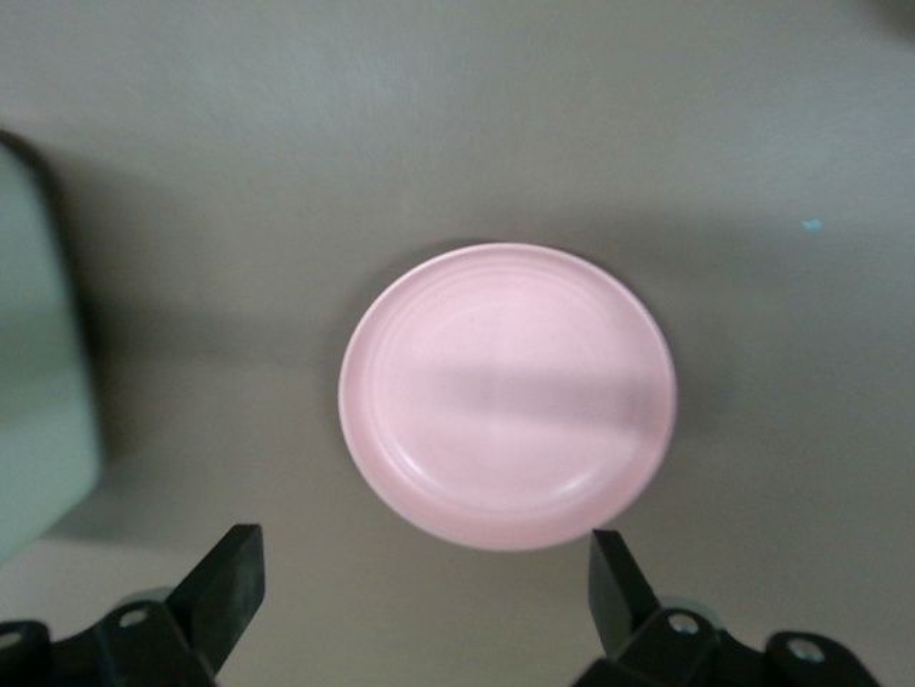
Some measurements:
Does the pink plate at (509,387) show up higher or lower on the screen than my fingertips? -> higher
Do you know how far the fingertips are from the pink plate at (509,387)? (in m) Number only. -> 0.194
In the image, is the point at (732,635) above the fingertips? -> no
